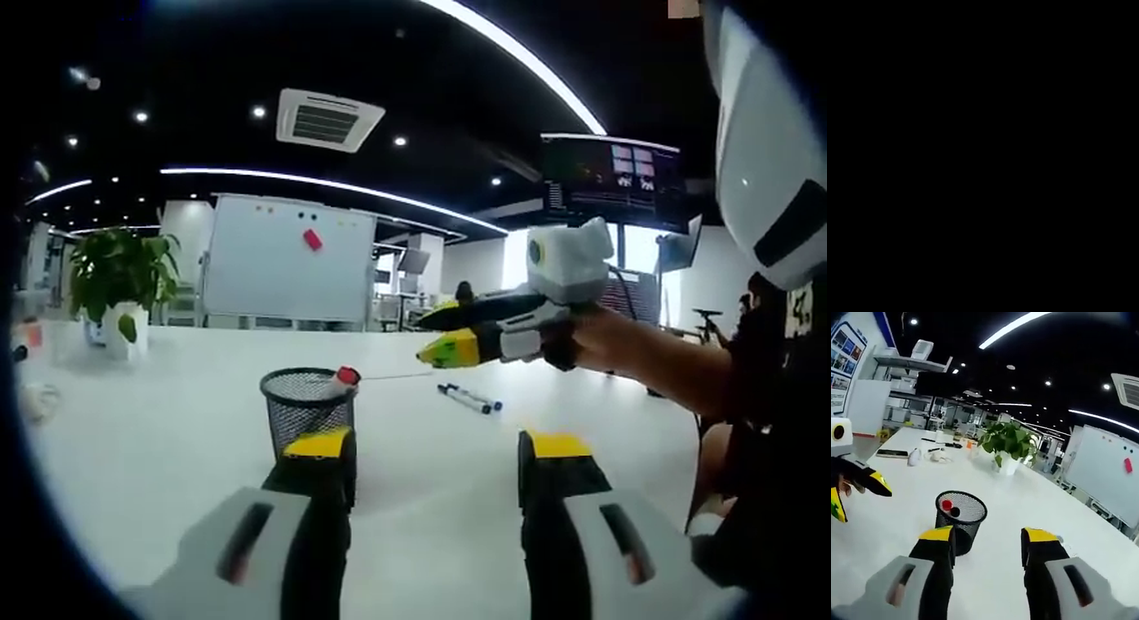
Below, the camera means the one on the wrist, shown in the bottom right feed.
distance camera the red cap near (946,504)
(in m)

Roughly 0.177 meters.

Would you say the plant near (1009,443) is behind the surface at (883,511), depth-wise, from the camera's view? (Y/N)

Y.

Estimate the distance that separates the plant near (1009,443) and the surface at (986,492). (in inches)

Roughly 11.4 inches.

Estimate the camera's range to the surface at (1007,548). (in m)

Roughly 0.267 meters.

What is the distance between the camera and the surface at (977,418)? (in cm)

Roughly 502.4 centimeters.

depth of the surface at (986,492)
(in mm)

Roughly 513 millimeters.

